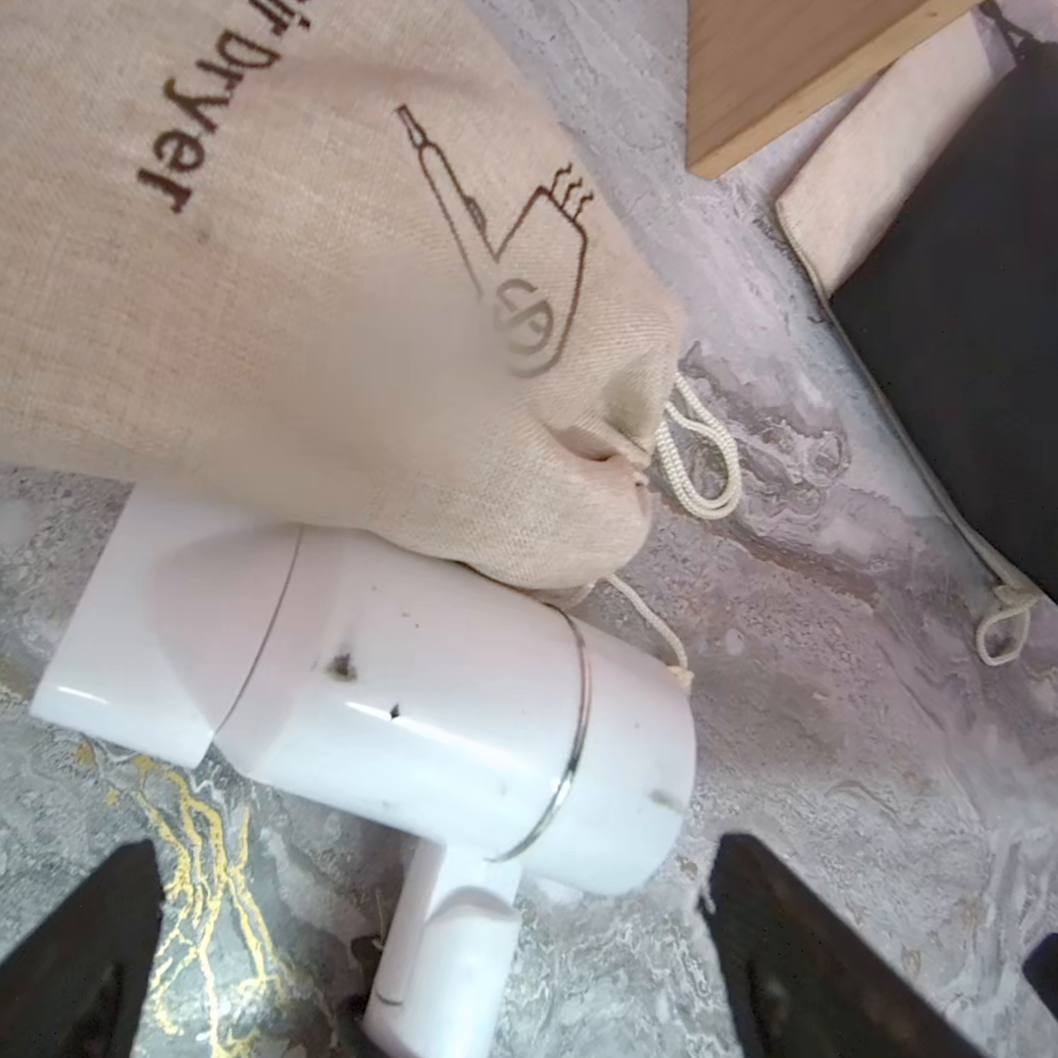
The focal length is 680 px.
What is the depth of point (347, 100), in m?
0.14
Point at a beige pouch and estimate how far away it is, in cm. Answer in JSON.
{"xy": [208, 236], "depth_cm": 12.7}
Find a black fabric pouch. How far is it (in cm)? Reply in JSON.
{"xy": [1016, 316], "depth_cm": 34.7}
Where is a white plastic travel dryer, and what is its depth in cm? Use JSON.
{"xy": [390, 686], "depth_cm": 15.0}
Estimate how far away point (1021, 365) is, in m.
0.34
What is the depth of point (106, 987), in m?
0.08
